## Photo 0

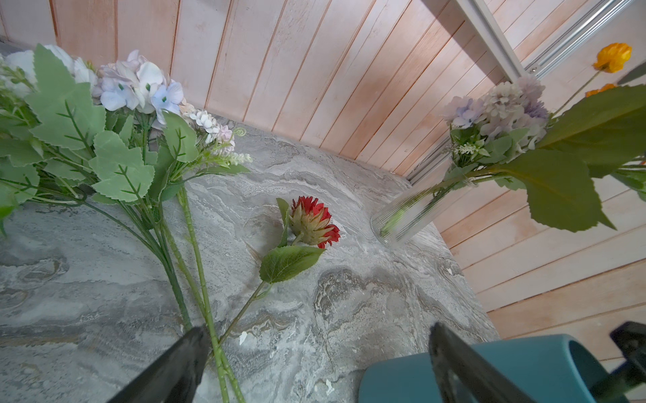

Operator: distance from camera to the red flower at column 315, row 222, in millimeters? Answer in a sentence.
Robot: Seen from the camera, the red flower at column 315, row 222 lies at a depth of 326 millimeters.
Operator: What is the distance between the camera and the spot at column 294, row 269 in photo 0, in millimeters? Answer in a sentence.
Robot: The distance from the camera to the spot at column 294, row 269 in photo 0 comes out to 278 millimeters.
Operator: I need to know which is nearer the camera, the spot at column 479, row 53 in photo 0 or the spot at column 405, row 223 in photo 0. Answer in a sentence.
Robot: Between the spot at column 479, row 53 in photo 0 and the spot at column 405, row 223 in photo 0, the one that comes first in depth is the spot at column 405, row 223 in photo 0.
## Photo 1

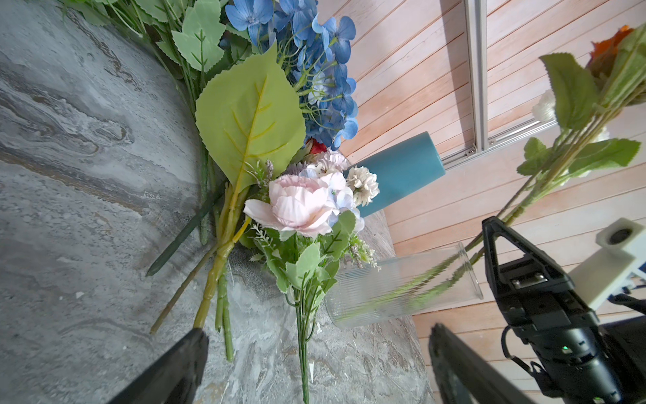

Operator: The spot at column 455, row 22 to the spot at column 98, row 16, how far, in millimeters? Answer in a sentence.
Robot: The vector from the spot at column 455, row 22 to the spot at column 98, row 16 has a length of 596 millimeters.
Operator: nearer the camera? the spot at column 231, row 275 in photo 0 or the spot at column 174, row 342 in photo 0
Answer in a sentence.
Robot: Looking at the spot at column 231, row 275 in photo 0 and the spot at column 174, row 342 in photo 0, the camera sits closer to the spot at column 174, row 342 in photo 0.
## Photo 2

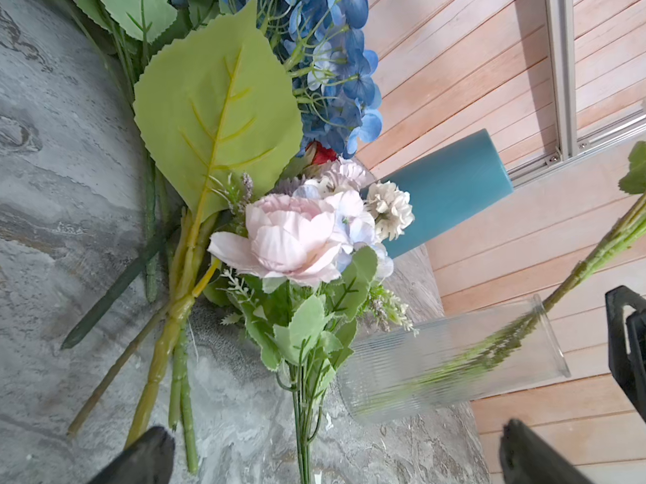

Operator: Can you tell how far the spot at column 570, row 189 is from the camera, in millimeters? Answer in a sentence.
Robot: The distance between the lens and the spot at column 570, row 189 is 772 millimeters.
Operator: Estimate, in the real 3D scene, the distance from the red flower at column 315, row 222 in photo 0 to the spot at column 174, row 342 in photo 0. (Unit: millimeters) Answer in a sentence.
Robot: The 3D distance between the red flower at column 315, row 222 in photo 0 and the spot at column 174, row 342 in photo 0 comes to 200 millimeters.
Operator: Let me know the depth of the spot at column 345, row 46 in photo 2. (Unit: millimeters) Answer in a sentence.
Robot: The spot at column 345, row 46 in photo 2 is at a depth of 284 millimeters.
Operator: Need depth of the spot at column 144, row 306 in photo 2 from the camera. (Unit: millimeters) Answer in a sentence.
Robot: In camera coordinates, the spot at column 144, row 306 in photo 2 has a depth of 212 millimeters.
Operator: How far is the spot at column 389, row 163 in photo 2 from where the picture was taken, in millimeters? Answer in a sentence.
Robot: From where the picture was taken, the spot at column 389, row 163 in photo 2 is about 761 millimeters away.
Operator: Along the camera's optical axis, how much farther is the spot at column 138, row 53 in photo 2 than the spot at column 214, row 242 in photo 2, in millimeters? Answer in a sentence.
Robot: Along the optical axis, the spot at column 138, row 53 in photo 2 is offset behind the spot at column 214, row 242 in photo 2 by 42 millimeters.
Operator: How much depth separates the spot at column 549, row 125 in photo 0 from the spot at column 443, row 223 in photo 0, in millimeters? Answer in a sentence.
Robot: The additional distance from the camera to the spot at column 443, row 223 in photo 0, beyond the spot at column 549, row 125 in photo 0, is 448 millimeters.
